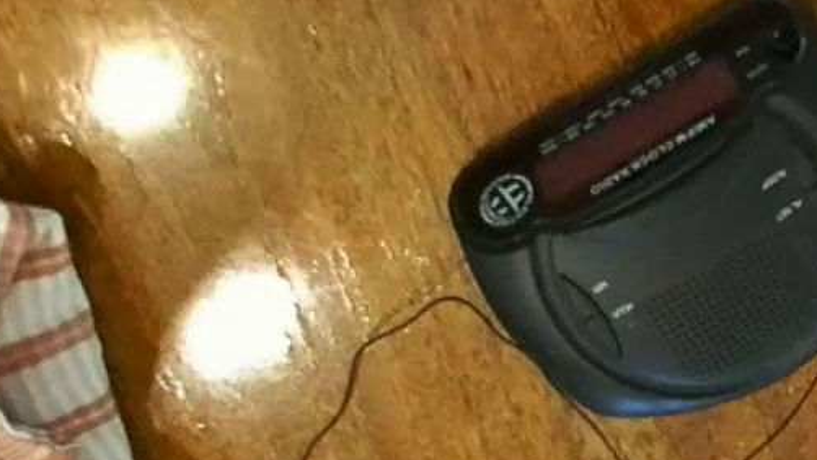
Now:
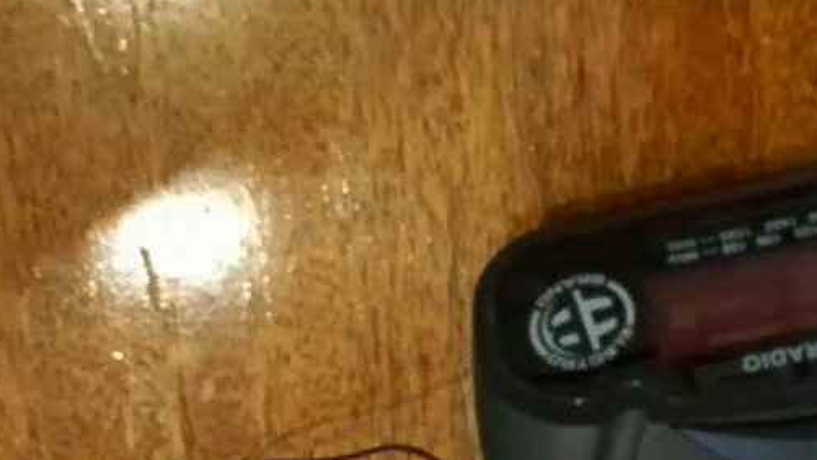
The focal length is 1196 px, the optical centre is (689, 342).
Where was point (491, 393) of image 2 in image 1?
[472, 251]
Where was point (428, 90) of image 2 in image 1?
[388, 107]
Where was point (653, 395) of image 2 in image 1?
[549, 222]
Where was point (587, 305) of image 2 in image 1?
[507, 191]
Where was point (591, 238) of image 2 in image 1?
[500, 157]
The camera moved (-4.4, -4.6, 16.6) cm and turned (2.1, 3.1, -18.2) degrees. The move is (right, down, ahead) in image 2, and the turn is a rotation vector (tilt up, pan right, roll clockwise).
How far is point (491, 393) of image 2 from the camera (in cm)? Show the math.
Same point in image 1: (472, 251)
Lens distortion: small
Without the rotation = (472, 251) rotated by (-2.1, -3.1, 18.2) degrees = (439, 220)
Disparity in y = 220 − 393 = -173 px
Pixels from centre = 220 − 342 = -122 px
Depth = (focal length × move down − pixels from centre × move ahead) / disparity = (1196 × (-4.6) − (-122) × 16.6) / (-173) = (-5501.6 − (-2025.2)) / (-173) = -3476.4 / (-173) = 20.1 cm
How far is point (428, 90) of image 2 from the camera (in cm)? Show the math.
Same point in image 1: (388, 107)
Lens distortion: small
Without the rotation = (388, 107) rotated by (-2.1, -3.1, 18.2) degrees = (405, 56)
Disparity in y = 56 − 90 = -34 px
Pixels from centre = 56 − 342 = -286 px
Depth = (focal length × move down − pixels from centre × move ahead) / disparity = (1196 × (-4.6) − (-286) × 16.6) / (-34) = (-5501.6 − (-4747.6)) / (-34) = -754 / (-34) = 22.2 cm
